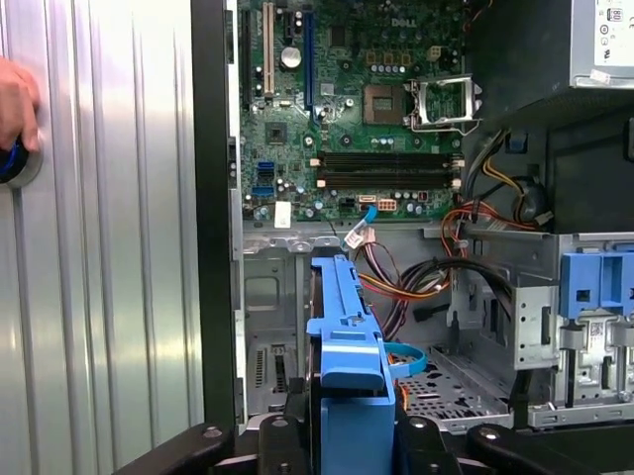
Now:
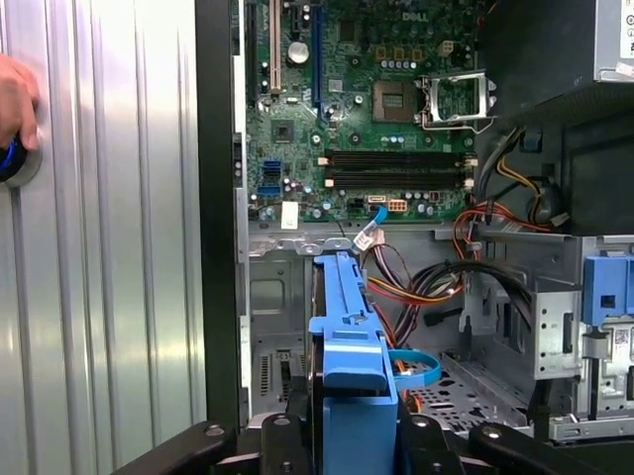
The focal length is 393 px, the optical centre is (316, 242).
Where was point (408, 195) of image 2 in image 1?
[397, 195]
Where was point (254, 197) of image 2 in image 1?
[248, 197]
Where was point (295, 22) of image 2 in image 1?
[288, 28]
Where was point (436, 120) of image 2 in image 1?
[424, 122]
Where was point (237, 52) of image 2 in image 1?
[231, 58]
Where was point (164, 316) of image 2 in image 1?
[162, 313]
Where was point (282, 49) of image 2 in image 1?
[276, 54]
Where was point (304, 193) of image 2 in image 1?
[297, 193]
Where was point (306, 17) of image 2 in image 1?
[298, 23]
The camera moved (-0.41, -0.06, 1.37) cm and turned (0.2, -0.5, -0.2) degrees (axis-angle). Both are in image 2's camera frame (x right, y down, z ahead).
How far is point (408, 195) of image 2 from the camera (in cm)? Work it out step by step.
Same point in image 1: (397, 195)
Lens distortion: small
Corrected for the turn = (397, 195) rotated by (-0.2, 0.5, 0.2) degrees = (401, 197)
Parallax in x = 401 - 408 = -7 px, too small to triangulate
Estimated depth ≈ 38.3 cm
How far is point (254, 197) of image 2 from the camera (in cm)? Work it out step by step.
Same point in image 1: (248, 197)
Lens distortion: small
Corrected for the turn = (248, 197) rotated by (-0.2, 0.5, 0.2) degrees = (252, 198)
Parallax in x = 252 - 254 = -2 px, too small to triangulate
Estimated depth ≈ 36.7 cm
